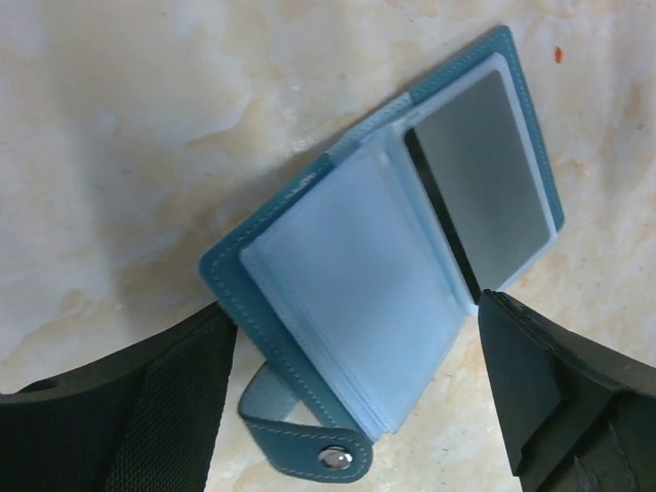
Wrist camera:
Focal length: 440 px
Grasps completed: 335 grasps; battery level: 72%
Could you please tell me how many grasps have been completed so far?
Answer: 335 grasps
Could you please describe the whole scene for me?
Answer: A blue card holder with stitched edges and a snap strap lies open on a pale, marble-patterned surface. It has translucent plastic sleeves, and a grey card with a black stripe shows on one side. Two dark gripper fingers reach in from the bottom corners of the view.
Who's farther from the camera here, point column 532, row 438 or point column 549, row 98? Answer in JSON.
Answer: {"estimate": "point column 549, row 98"}
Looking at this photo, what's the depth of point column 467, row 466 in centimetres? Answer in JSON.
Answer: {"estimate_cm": 23.4}
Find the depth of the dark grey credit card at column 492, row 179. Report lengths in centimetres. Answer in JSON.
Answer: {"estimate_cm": 18.1}
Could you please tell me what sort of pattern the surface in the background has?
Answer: It has a marble-like pattern, with tan and brownish patches on a pale cream background.
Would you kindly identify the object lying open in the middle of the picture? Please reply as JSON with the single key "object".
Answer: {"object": "card holder"}
